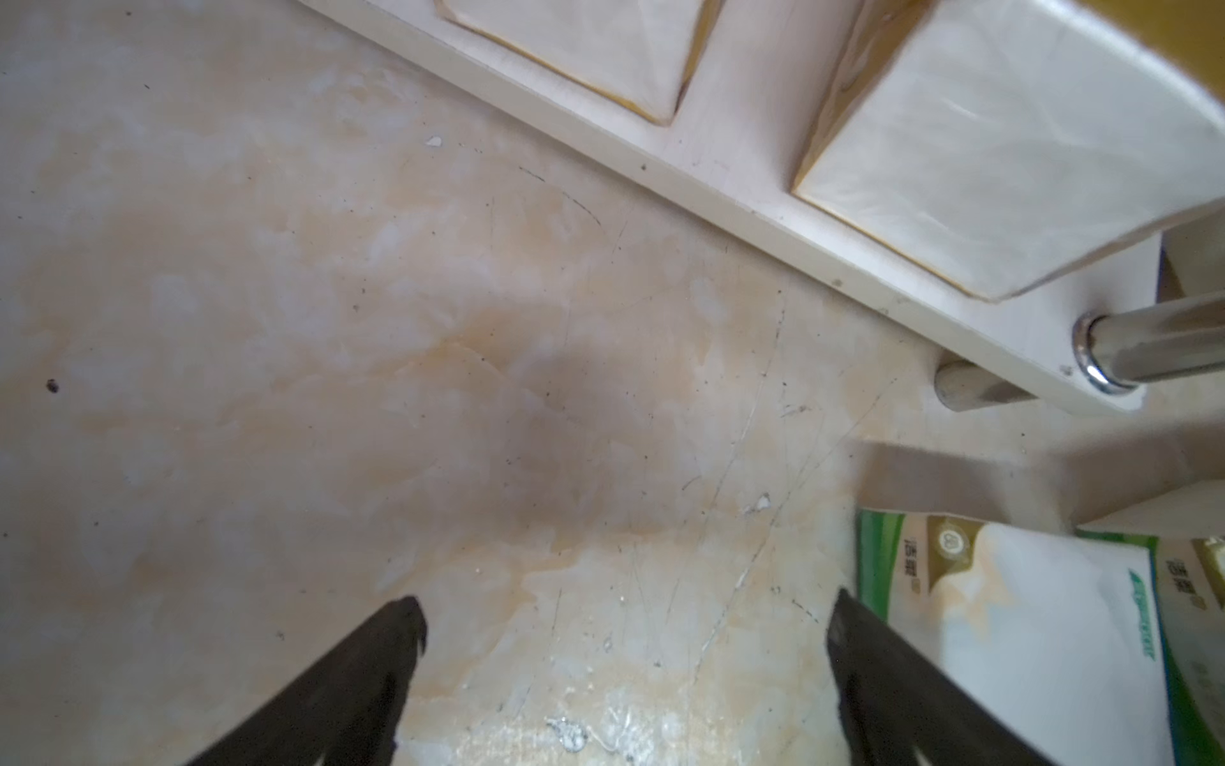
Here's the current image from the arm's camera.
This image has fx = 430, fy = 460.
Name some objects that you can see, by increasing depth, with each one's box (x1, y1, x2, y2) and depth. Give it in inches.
white paper package: [794, 0, 1225, 301], 4.3 in
white paper package: [436, 0, 722, 124], 5.0 in
green and white box: [859, 510, 1174, 766], 5.8 in
white shelf rack: [302, 0, 1159, 414], 6.0 in

